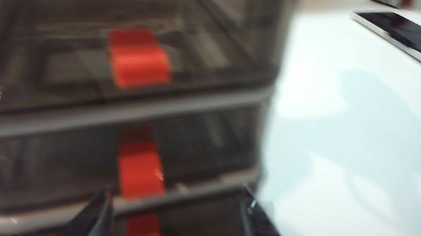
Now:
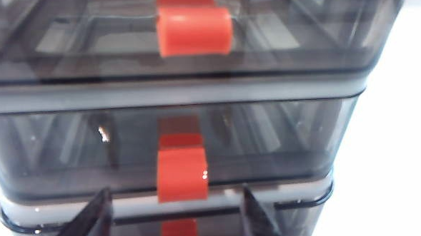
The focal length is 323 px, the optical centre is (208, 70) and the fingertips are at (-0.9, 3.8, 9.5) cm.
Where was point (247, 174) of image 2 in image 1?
[195, 170]
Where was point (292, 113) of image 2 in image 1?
[228, 115]
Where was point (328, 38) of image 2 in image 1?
[248, 56]
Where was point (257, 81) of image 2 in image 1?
[197, 95]
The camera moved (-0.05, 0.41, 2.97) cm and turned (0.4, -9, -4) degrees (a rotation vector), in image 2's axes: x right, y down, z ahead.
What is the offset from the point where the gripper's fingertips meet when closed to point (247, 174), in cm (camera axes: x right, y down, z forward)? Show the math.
In image 1: (195, 170)
Lens distortion: small
Corrected for the turn = (195, 170) rotated by (-0.4, 9, 4) degrees = (239, 174)
Disparity in x = 239 - 247 = -8 px, too small to triangulate
Depth by eye ≈ 11.5 cm
Right of the camera = (x - centre x) * depth / focal length = (247 - 208) * 11.5 / 323 = 1.4 cm
Down from the camera = (y - centre y) * depth / focal length = (174 - 70) * 11.5 / 323 = 3.7 cm
Offset = (right, down, depth) - fingertips = (1.4, 3.7, 11.5) - (-0.9, 3.8, 9.5) = (2.3, -0.1, 2.0) cm
Between the fingers? no
